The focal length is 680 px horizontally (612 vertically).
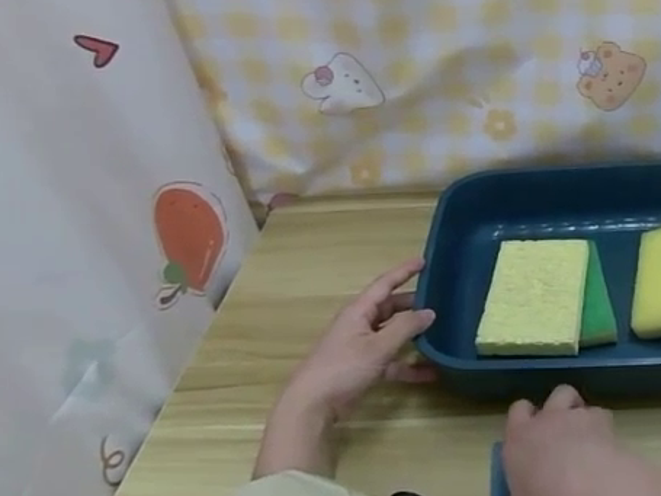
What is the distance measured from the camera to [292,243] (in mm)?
782

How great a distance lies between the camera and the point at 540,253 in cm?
54.2

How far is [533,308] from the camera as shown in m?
0.506

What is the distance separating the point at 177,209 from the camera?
0.624 metres

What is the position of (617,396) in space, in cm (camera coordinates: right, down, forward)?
(20.0, 12.2, 46.6)

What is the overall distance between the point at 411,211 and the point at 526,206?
146 millimetres

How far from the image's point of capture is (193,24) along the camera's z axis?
63.6cm

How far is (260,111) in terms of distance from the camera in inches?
26.67

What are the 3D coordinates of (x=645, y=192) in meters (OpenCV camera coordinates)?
(0.301, -0.057, 0.614)

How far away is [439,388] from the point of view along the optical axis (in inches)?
19.85

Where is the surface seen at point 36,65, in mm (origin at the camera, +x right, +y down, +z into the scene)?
(-177, -131, 499)

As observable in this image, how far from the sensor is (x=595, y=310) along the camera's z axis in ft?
1.669

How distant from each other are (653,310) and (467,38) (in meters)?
0.310

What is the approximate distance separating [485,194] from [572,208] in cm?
10.6

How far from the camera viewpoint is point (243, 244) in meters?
0.700
